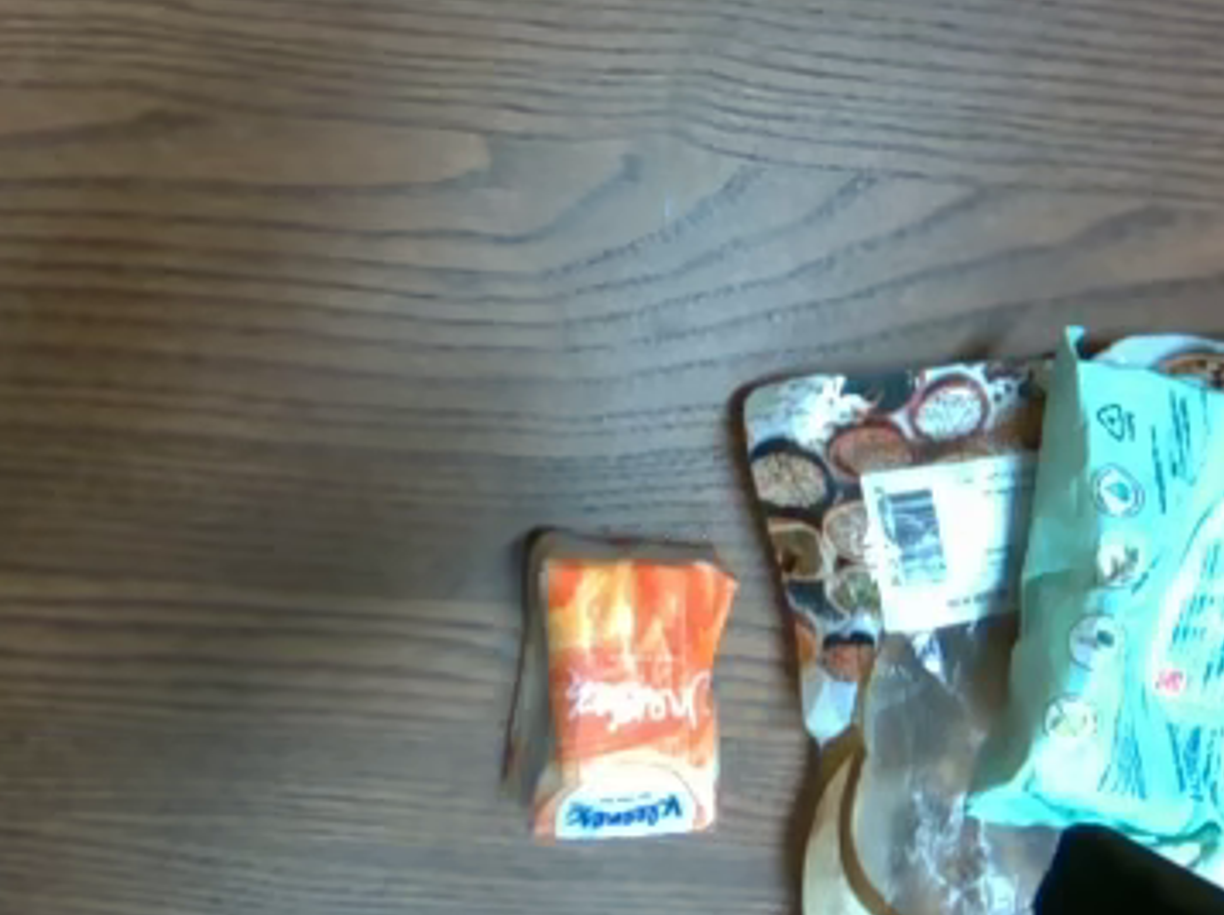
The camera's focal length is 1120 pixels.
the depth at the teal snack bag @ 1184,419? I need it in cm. Estimated at 26.4 centimetres.
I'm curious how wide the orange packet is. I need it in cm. 4.9 centimetres, roughly.
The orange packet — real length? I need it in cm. Roughly 7.5 centimetres.
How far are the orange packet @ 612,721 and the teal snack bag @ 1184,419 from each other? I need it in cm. Close to 15.5 centimetres.
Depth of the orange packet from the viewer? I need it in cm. It's about 27.5 centimetres away.
